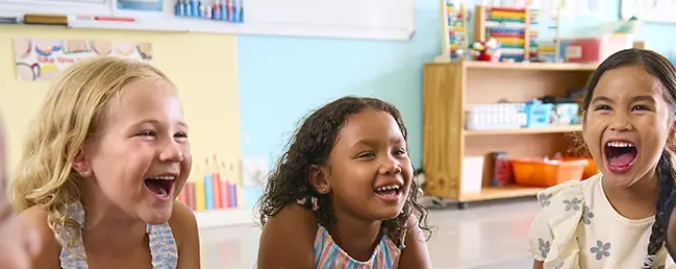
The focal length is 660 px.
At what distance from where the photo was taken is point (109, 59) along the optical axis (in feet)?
3.45

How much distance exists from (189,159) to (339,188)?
0.27 m

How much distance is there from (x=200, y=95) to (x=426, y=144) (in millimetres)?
1172

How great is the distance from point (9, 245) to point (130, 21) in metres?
2.45

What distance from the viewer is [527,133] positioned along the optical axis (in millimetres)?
3620

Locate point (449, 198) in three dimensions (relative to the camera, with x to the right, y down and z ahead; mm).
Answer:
(556, 318, 3227)

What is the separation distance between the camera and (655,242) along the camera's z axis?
1.07 metres

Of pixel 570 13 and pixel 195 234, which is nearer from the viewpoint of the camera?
pixel 195 234

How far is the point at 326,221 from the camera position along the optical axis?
120 cm

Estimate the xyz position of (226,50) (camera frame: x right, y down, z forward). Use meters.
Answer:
(-0.46, -0.35, 2.87)

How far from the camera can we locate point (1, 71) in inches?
101

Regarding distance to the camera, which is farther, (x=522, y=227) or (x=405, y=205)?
(x=522, y=227)

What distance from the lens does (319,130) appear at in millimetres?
1210

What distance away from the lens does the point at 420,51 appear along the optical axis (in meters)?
3.35

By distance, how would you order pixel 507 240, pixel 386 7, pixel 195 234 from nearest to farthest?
1. pixel 195 234
2. pixel 507 240
3. pixel 386 7

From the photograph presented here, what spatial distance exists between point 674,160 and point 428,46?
2190 mm

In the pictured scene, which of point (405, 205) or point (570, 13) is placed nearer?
point (405, 205)

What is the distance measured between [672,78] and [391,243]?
1.94ft

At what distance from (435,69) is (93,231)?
2464 mm

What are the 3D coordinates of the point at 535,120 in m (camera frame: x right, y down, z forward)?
(1.04, -0.07, 3.39)

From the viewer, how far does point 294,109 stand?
10.1 feet

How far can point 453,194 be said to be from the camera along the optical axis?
319cm

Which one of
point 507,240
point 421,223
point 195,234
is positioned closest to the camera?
point 195,234
